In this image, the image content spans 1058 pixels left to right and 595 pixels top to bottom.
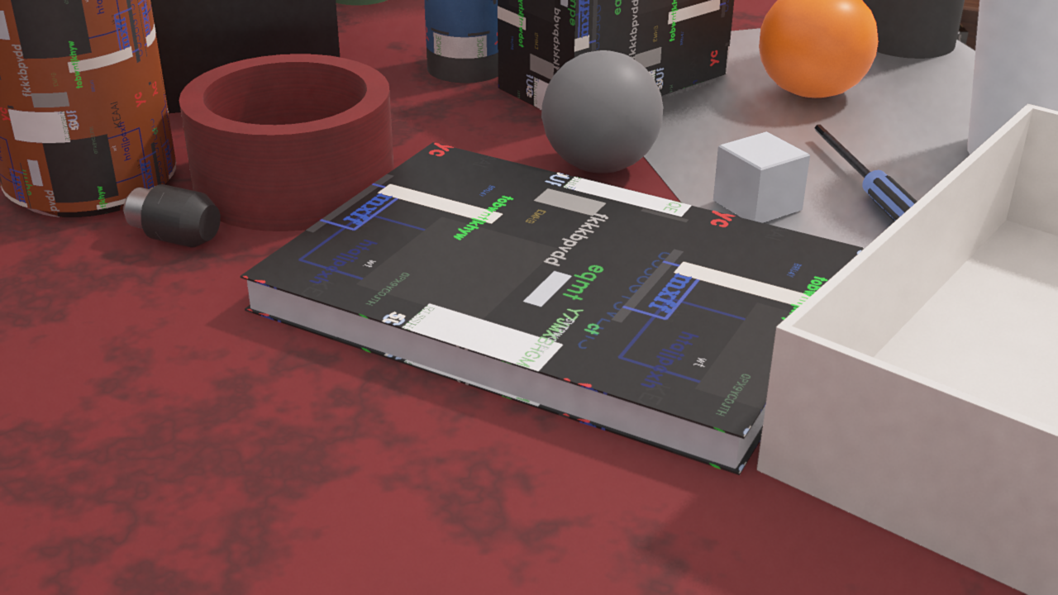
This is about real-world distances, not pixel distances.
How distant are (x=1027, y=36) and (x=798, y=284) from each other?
18.8 cm

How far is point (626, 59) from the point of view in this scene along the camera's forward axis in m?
0.590

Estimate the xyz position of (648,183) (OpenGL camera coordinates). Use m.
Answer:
(0.059, 0.056, -0.607)

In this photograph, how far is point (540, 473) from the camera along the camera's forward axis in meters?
0.421

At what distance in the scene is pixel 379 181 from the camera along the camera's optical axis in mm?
569

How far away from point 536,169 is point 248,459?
21.7cm

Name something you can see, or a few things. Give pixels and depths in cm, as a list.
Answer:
- book [557, 296]: 48.5 cm

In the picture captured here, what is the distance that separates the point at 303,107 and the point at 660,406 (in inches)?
11.32

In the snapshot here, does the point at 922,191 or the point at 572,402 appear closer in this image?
the point at 572,402

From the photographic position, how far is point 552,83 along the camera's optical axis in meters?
0.594

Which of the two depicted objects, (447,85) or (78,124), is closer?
(78,124)

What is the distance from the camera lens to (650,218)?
540 millimetres

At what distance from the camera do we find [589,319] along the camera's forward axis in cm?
47.1

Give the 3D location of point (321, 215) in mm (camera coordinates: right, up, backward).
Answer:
(-95, 38, -564)

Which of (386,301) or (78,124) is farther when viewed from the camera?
(78,124)

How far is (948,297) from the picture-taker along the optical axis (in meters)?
0.513

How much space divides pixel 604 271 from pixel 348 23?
37.1 cm

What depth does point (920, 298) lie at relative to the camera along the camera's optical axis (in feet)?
1.640
